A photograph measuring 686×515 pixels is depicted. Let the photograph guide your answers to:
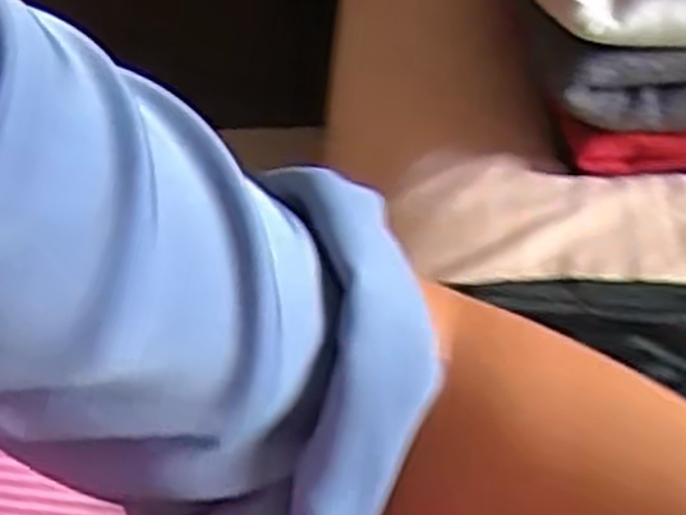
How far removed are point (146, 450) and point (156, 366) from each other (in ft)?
0.135

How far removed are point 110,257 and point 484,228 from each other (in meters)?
0.361

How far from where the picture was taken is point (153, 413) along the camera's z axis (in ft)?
0.858

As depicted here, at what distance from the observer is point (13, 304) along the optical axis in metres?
0.224

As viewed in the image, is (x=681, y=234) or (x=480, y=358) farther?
(x=681, y=234)

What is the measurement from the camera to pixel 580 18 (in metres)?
0.546

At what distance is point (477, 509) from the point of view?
301mm

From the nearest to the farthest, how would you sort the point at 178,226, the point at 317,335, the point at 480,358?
the point at 178,226, the point at 317,335, the point at 480,358

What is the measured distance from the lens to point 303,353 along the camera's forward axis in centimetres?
27.1

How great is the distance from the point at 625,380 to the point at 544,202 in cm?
27.5

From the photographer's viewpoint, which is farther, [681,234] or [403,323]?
[681,234]

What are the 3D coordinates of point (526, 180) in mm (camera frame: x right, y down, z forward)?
(111, -46, 600)

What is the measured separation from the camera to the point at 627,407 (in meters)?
0.306

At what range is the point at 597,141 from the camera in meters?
0.593

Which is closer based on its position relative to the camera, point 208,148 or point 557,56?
point 208,148

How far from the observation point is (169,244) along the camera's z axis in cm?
23.9

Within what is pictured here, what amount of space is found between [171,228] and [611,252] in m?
0.352

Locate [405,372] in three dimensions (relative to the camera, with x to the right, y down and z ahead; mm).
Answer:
(17, 31, 279)

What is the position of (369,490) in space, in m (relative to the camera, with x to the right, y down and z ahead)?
(0.008, 0.063, 0.283)

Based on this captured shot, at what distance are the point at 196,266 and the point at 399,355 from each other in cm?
6.7

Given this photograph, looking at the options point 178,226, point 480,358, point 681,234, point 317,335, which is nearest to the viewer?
point 178,226

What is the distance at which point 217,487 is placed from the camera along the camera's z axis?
0.925 ft

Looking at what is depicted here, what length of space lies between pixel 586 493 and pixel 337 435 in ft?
0.243
